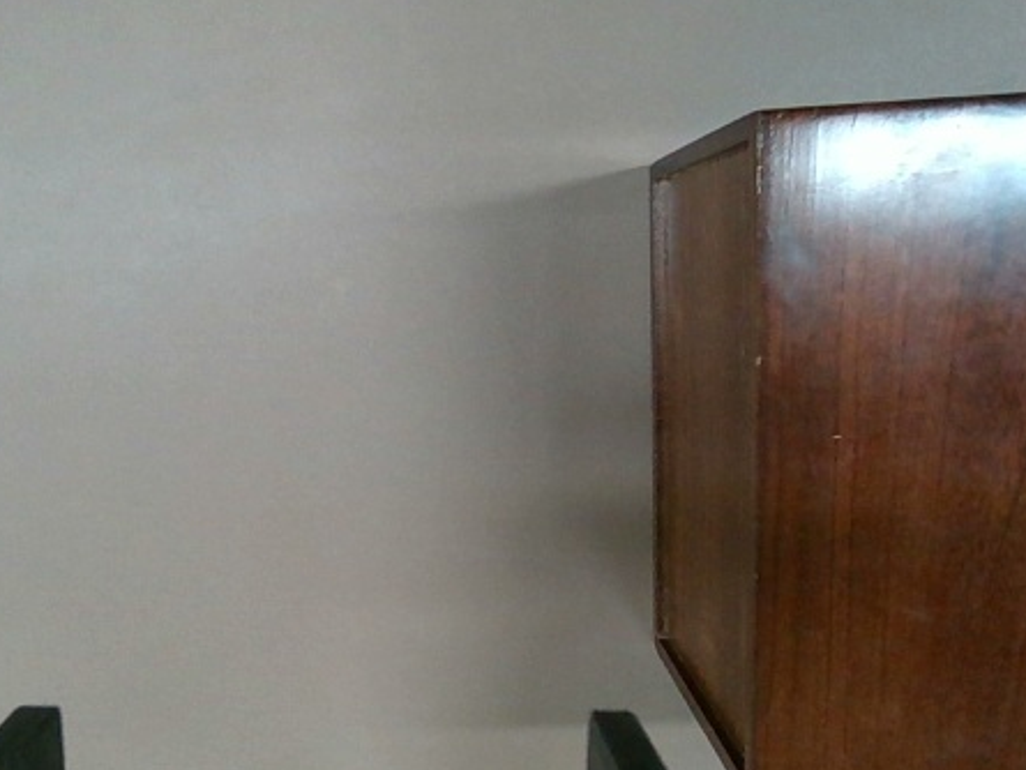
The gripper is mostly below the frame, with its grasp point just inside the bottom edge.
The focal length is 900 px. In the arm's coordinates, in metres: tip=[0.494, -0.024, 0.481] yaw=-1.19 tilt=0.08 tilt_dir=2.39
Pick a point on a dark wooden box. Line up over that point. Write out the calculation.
Dark wooden box: pixel (893, 446)
Going straight down, the gripper lands at: (415, 424)
Error right in the image ≈ 0.233 m
Error up in the image ≈ 0.014 m (measured parallel to the ground, though from here the point appears below the landing spot)
Image right, in the arm's axes = (cos(yaw), sin(yaw)) = (cos(-1.19), sin(-1.19)) = (0.372, -0.928)
Image up, in the arm's axes = (-sin(yaw), cos(yaw)) = (0.928, 0.372)
Move = error right × image right + error up × image up = 0.233 × (0.372, -0.928) + 0.014 × (0.928, 0.372) = (0.100, -0.211) m
Goal = tip + move = (0.494, -0.024) + (0.100, -0.211) = (0.594, -0.235) m
Length of the move = √(0.100² + (-0.211)²) = 0.233 m
Lined up to begin with (within 0.02 m)? 0.233 ≥ 0.02, so no
